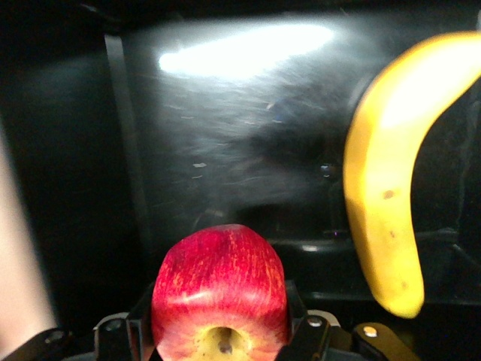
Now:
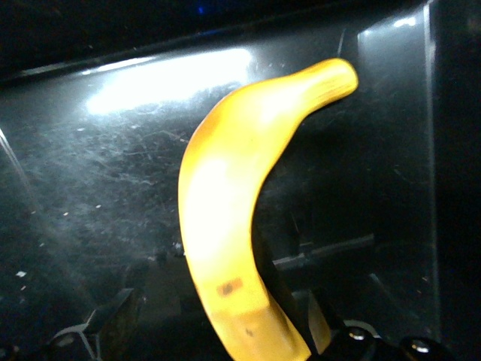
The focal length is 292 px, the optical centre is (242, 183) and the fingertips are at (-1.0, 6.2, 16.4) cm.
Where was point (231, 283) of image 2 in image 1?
[392, 191]
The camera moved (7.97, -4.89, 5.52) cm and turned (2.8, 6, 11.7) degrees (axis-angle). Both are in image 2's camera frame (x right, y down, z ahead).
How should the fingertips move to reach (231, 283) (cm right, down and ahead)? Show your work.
In image 1: (392, 191)
Lens distortion: small
With the camera's turn undone = (392, 191) rotated by (-2.8, -6, -11.7) degrees = (355, 178)
Parallax in x = 355 - 231 = 124 px
Pixels from centre = 355 - 242 = 113 px
Depth = (focal length × move right - pixels from centre × move ahead) / parallax = (292 × 7.97 - 113 × 5.52) / 124 = (2327.24 - 623.76) / 124 = 1703.48 / 124 = 13.7 cm
Right of the camera = (x - centre x) × depth / focal length = (231 - 242) × 13.7 / 292 = -0.5 cm
Down from the camera = (y - centre y) × depth / focal length = (283 - 183) × 13.7 / 292 = 4.7 cm
Offset = (right, down, depth) - fingertips = (-0.5, 4.7, 13.7) - (-1.0, 6.2, 16.4) = (0.5, -1.5, -2.7) cm
Between the fingers? maybe
